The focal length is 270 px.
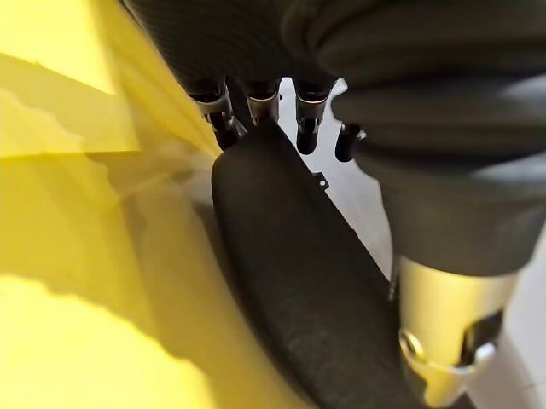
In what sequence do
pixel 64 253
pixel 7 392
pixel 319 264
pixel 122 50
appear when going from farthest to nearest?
1. pixel 122 50
2. pixel 319 264
3. pixel 64 253
4. pixel 7 392

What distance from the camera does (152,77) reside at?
0.151 m

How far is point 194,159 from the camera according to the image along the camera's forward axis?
0.158 metres

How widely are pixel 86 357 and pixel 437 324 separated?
0.086 m

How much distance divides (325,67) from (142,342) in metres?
0.089

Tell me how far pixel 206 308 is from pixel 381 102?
3.50 inches

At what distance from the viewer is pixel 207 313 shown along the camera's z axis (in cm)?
10.0

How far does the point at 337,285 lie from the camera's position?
0.306 ft

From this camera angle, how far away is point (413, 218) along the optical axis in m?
0.059

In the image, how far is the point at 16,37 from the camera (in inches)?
3.60

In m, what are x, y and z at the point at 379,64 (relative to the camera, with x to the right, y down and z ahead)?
(0.019, -0.030, 0.051)

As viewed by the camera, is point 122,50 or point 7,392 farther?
point 122,50

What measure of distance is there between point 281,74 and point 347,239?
6.0 cm

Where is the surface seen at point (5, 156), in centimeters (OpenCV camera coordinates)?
(-7.8, -1.8, 7.6)

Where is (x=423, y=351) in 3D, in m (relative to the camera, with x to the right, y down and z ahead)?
(0.037, 0.034, 0.069)

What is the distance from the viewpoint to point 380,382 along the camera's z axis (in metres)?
0.081

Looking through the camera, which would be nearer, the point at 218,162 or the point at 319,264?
the point at 319,264

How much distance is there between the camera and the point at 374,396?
8.0 cm

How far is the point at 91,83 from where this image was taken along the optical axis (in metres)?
0.114

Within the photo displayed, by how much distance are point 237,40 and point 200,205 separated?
0.083 meters

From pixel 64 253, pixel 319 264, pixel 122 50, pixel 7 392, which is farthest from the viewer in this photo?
pixel 122 50

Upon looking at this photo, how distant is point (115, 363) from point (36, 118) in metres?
0.083
